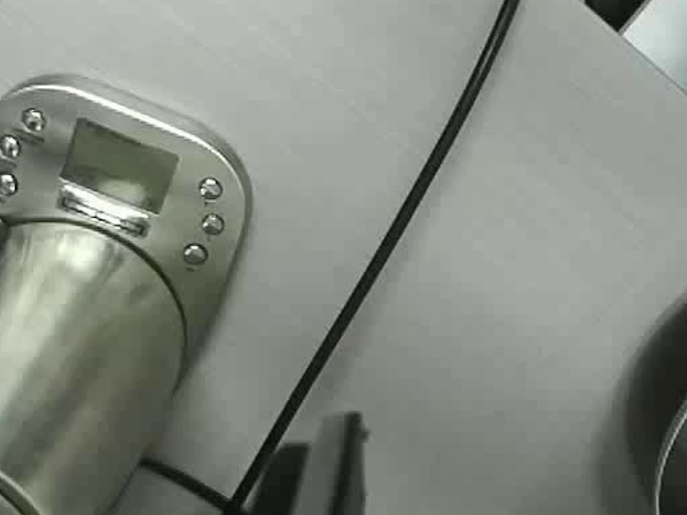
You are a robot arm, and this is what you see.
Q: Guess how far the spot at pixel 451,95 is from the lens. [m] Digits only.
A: 0.626
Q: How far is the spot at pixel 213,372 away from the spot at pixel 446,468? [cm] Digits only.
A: 19.0
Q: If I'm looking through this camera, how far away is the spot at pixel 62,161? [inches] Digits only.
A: 25.0
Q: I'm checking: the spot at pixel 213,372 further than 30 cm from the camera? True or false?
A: True
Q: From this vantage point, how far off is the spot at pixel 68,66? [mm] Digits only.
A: 628
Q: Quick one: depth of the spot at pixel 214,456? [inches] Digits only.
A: 28.9
